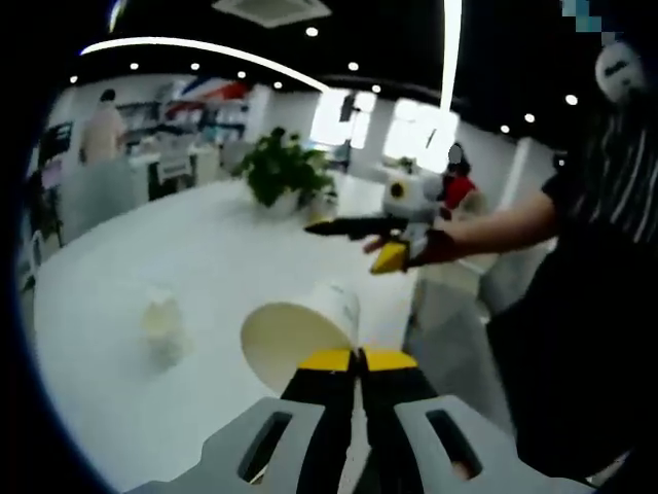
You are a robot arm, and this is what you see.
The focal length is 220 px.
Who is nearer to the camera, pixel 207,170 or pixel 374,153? Pixel 207,170.
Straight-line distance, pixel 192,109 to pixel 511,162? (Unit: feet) 25.1 ft.
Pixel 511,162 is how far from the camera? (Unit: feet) 13.2 ft.
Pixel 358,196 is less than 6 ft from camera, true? Yes.
